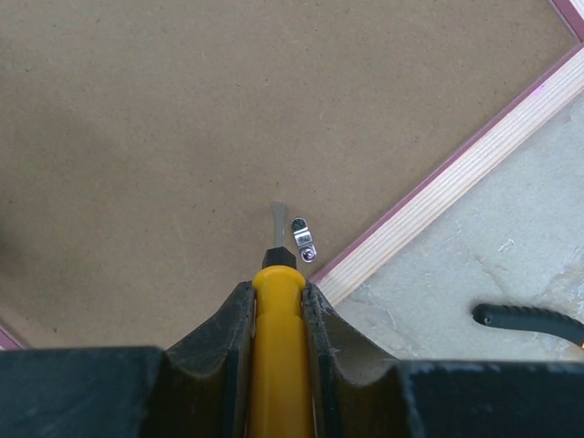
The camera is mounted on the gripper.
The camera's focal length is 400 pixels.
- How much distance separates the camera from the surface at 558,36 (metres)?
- 0.189 metres
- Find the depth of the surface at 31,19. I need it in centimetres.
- 17.4 centimetres
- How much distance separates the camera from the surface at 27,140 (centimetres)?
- 18.2 centimetres
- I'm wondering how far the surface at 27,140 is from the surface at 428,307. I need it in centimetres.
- 21.8 centimetres
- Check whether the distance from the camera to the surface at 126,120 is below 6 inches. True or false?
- false
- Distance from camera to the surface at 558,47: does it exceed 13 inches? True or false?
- false
